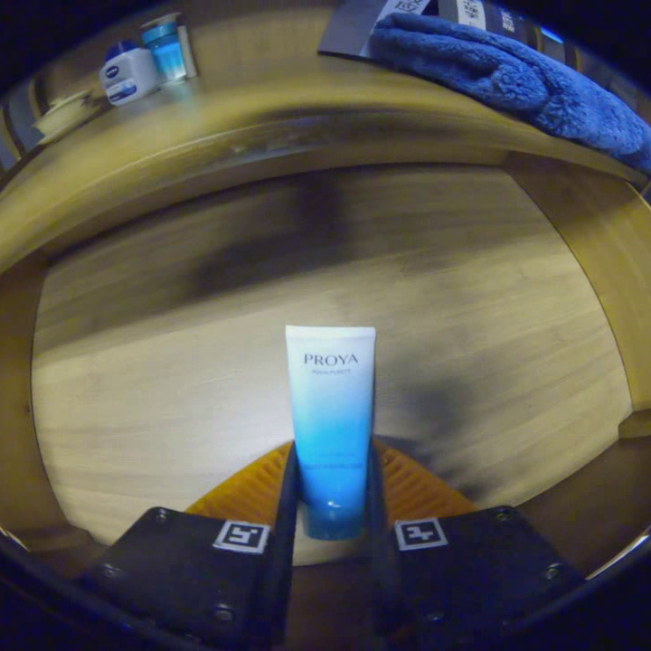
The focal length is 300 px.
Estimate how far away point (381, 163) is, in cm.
22.6
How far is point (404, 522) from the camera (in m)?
0.069
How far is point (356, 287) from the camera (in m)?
0.184
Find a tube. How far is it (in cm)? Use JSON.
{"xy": [331, 351], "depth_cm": 11.9}
